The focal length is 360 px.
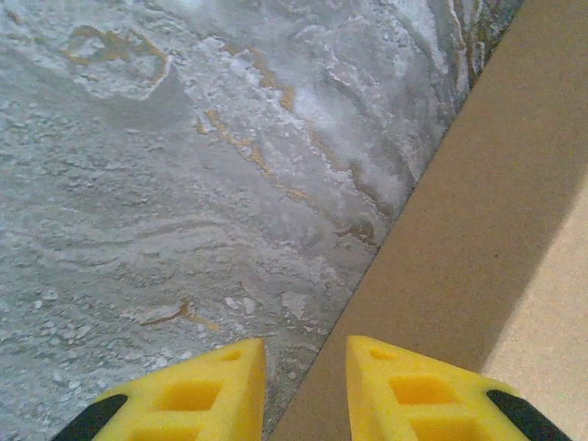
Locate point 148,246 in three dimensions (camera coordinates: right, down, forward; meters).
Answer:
(-0.040, 0.007, 0.096)

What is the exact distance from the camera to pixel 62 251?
0.087 meters

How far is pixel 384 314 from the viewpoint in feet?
0.361

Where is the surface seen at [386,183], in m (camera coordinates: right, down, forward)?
(0.031, -0.013, 0.126)

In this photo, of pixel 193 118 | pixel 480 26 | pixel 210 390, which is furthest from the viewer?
pixel 480 26

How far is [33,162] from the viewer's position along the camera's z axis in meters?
0.082

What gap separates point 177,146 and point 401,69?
0.078 metres

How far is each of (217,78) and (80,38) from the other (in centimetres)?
3.2

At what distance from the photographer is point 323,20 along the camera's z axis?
10.6 centimetres

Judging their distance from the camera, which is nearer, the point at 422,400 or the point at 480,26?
the point at 422,400

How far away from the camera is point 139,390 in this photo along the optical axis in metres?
0.065

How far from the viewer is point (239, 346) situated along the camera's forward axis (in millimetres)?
82

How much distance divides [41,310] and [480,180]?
0.403ft

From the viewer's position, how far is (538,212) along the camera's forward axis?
0.086 m

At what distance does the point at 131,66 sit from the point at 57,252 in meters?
0.049

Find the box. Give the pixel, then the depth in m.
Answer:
(478, 230), 0.098 m

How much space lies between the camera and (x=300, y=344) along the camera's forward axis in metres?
0.123

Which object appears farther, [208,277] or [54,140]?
[208,277]
